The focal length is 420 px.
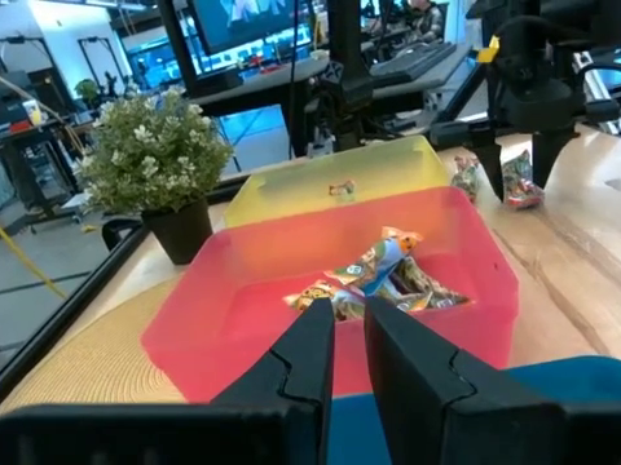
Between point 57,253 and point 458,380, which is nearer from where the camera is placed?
point 458,380

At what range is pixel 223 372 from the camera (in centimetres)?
29.9

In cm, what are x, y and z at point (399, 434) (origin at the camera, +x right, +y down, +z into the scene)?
(1.7, 3.8, 7.8)

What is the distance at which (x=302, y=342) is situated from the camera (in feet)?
0.253

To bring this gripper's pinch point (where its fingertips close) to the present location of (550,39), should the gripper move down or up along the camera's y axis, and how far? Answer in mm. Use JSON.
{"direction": "up", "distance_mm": 197}

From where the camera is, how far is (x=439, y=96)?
0.999m

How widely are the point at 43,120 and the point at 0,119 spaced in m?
0.400

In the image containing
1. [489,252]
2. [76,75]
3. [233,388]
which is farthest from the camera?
[76,75]

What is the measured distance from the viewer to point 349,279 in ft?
1.075

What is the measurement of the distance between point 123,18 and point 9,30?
106.7 cm

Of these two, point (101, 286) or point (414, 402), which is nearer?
point (414, 402)

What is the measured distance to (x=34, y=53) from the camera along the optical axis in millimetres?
4070

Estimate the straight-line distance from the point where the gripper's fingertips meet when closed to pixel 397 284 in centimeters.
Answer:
26.0

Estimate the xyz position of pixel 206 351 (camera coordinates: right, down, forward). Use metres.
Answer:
(-0.072, 0.083, 0.289)

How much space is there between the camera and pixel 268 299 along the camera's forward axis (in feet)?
1.431

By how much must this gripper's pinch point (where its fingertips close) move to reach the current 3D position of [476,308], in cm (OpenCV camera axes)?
(9.2, 2.6, 14.5)

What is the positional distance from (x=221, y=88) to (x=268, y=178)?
0.707 meters

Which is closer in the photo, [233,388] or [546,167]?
[233,388]

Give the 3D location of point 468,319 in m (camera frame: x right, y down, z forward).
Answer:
(0.098, 0.054, 0.258)

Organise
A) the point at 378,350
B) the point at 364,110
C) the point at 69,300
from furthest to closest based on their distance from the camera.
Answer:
the point at 364,110
the point at 69,300
the point at 378,350

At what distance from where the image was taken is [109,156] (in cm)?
48.4

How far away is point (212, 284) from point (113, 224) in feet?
1.345

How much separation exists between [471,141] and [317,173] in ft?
0.769

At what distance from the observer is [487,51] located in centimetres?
42.2

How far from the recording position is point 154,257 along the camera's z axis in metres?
0.626

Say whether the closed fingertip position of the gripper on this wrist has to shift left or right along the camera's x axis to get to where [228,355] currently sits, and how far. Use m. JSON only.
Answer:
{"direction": "left", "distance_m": 0.066}

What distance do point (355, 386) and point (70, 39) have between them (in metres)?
5.017
